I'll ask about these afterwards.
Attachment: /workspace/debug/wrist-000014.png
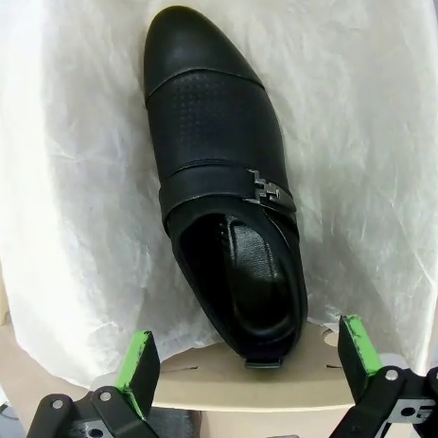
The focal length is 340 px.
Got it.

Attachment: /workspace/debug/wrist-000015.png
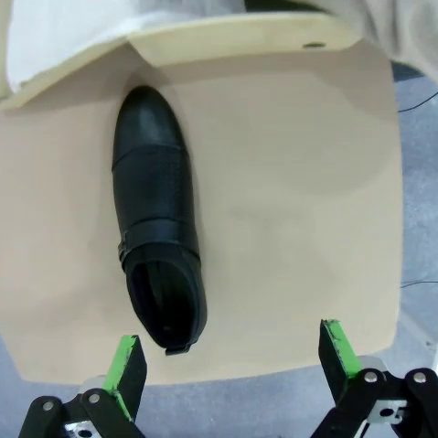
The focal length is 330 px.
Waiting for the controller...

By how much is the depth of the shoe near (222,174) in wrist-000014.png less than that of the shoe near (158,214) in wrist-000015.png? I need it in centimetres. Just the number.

10.0

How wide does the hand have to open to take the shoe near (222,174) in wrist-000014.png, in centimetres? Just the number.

8.0

